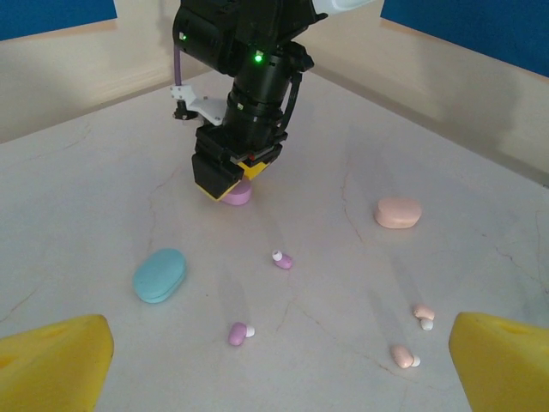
Is the blue case at column 159, row 276's width bigger than 0.02 m?
yes
